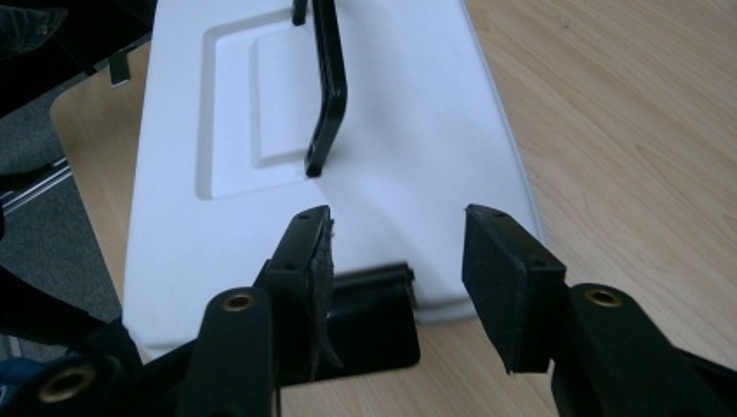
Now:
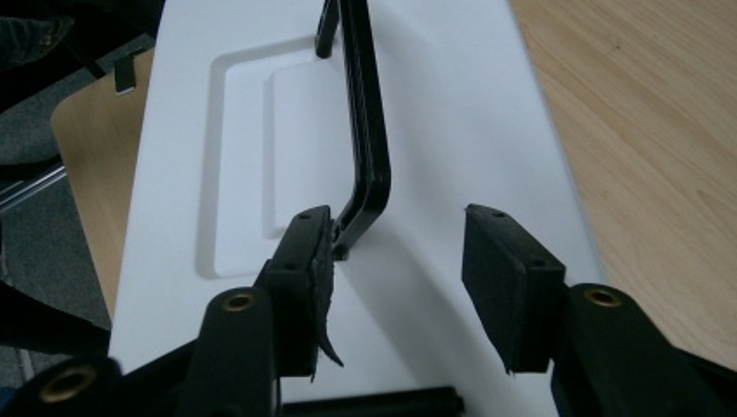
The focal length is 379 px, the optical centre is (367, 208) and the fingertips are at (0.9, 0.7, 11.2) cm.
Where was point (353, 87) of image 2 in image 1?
[320, 44]
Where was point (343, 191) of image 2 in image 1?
[314, 115]
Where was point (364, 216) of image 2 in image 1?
[328, 127]
